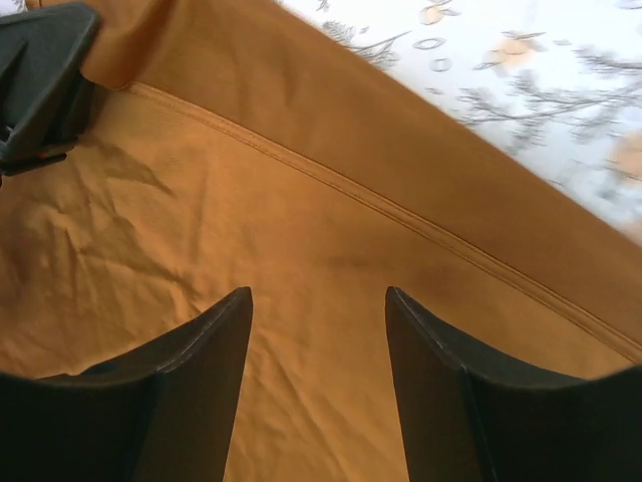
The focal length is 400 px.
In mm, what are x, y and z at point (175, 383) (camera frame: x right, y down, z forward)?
(-27, 26, 73)

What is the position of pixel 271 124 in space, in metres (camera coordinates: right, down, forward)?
(-0.028, -0.068, 0.221)

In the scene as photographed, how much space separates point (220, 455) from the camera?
105 mm

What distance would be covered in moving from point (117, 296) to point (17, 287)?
0.366 ft

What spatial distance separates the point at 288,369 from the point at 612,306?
0.169m

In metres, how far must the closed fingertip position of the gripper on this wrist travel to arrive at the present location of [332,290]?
0.072

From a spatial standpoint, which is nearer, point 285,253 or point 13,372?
point 285,253

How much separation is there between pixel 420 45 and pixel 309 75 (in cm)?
5.9

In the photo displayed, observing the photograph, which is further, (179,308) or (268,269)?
(179,308)

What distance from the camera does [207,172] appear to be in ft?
0.789

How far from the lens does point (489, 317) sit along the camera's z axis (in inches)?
7.57

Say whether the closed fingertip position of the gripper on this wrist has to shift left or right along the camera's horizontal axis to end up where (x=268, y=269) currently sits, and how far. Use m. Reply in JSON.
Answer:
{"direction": "left", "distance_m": 0.030}

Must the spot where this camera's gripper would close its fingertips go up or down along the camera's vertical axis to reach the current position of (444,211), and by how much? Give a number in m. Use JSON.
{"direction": "up", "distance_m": 0.036}

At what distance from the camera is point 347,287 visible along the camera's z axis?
0.217 metres

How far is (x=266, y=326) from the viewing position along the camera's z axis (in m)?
0.239

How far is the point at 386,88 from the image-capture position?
0.196 m

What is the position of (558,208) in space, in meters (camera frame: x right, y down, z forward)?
(0.106, -0.017, 0.175)

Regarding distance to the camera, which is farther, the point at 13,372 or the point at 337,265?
the point at 13,372

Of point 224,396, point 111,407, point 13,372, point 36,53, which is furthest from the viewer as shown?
point 13,372

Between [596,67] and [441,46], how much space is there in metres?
0.065

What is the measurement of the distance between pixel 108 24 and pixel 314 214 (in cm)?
14.9

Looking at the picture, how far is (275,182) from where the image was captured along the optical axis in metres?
0.225

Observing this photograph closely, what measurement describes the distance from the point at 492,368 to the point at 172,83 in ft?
0.793

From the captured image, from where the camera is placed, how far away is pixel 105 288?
28.4cm

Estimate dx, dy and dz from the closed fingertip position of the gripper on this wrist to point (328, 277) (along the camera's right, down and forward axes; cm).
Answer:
(0.5, -0.1, 7.1)

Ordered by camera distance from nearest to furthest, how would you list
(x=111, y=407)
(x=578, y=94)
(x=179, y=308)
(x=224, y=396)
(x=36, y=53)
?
1. (x=111, y=407)
2. (x=224, y=396)
3. (x=578, y=94)
4. (x=36, y=53)
5. (x=179, y=308)

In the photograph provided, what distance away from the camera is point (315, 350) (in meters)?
0.229
